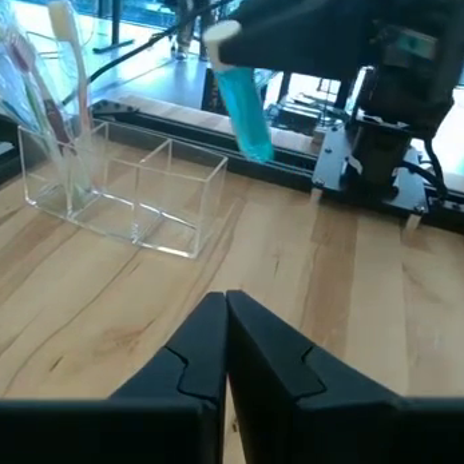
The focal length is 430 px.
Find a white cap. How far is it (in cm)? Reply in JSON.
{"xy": [222, 30], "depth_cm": 24.9}
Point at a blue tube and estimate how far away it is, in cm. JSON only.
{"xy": [237, 90], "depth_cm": 26.8}
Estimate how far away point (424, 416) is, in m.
0.035
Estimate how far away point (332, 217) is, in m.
0.470
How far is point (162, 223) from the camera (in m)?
0.423
